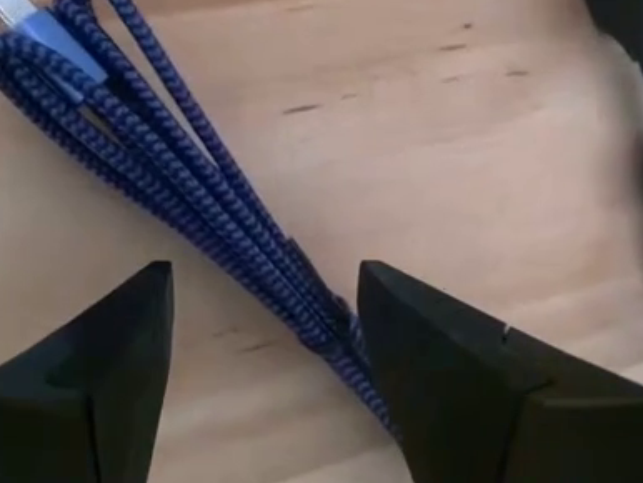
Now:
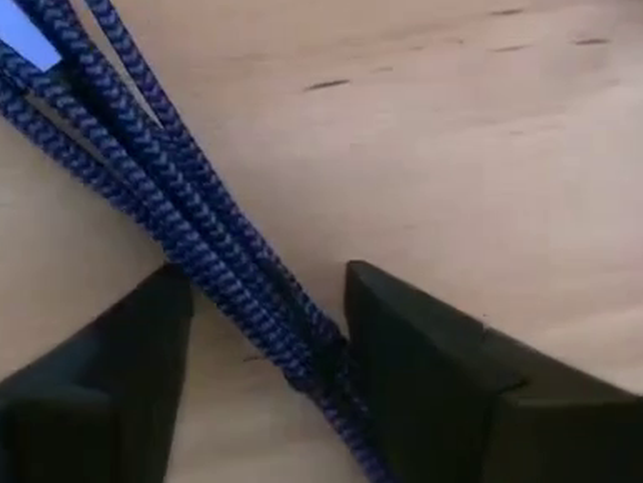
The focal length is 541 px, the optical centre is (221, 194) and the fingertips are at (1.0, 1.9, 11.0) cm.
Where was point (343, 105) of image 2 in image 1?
[316, 127]
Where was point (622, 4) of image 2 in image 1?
[541, 42]
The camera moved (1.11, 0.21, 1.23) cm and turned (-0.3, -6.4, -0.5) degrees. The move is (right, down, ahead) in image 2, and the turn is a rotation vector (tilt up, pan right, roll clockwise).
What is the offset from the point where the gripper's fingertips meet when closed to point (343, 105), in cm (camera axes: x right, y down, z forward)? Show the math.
Match in image 1: (316, 127)
Lens distortion: small
Corrected for the turn = (316, 127) rotated by (0.3, 6.4, 0.5) degrees = (381, 123)
Parallax in x = 381 - 343 = 38 px
Pixels from centre = 381 - 221 = 160 px
Depth = (focal length * move right - pixels from centre * move ahead) / parallax = (541 * 1.11 - 160 * 1.23) / 38 = (600.51 - 196.8) / 38 = 403.71 / 38 = 10.6 cm
Right of the camera = (x - centre x) * depth / focal length = (343 - 221) * 10.6 / 541 = 2.4 cm
Down from the camera = (y - centre y) * depth / focal length = (105 - 194) * 10.6 / 541 = -1.7 cm
From the fingertips = (right, down, depth) - fingertips = (2.4, -1.7, 10.6) - (1.0, 1.9, 11.0) = (1.4, -3.6, -0.4) cm
Between the fingers? no
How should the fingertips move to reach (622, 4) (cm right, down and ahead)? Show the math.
Match in image 1: (541, 42)
Lens distortion: small, but the shift is too small to rely on once the turn is undone
Depth by eye: about 11.6 cm
Right of the camera = (x - centre x) * depth / focal length = (622 - 221) * 11.6 / 541 = 8.6 cm
Down from the camera = (y - centre y) * depth / focal length = (4 - 194) * 11.6 / 541 = -4.1 cm
From the fingertips = (right, down, depth) - fingertips = (8.6, -4.1, 11.6) - (1.0, 1.9, 11.0) = (7.6, -6.0, 0.6) cm
Between the fingers? no
